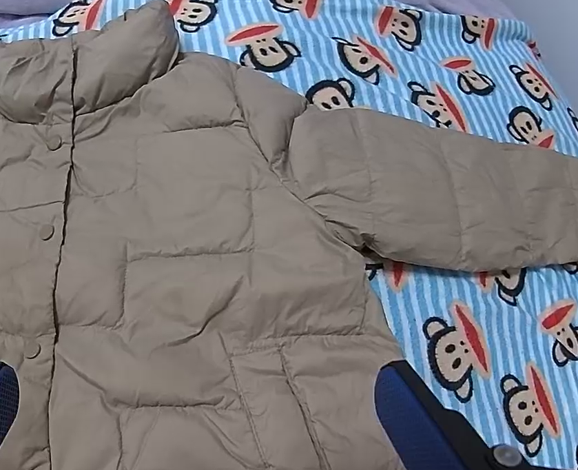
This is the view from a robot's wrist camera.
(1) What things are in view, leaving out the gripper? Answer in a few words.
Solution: A padded jacket and a cartoon-print fabric
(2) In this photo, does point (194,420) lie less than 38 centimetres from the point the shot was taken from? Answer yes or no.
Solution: Yes
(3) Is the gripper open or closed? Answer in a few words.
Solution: Open, with its fingers apart
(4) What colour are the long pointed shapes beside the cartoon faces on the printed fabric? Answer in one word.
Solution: Red
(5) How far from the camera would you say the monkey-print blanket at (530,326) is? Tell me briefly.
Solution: Somewhere near 38.2 centimetres.
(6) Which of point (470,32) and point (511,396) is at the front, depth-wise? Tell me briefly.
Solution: Pretty sure it's point (511,396).
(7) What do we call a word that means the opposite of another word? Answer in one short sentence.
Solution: A word with the opposite meaning is called an antonym.
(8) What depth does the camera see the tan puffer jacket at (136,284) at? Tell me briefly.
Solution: 30.4 centimetres.
